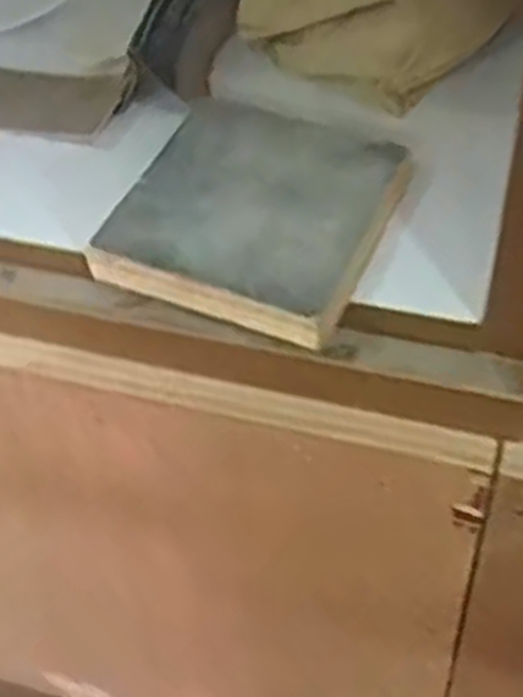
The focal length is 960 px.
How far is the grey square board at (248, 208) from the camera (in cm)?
44.1
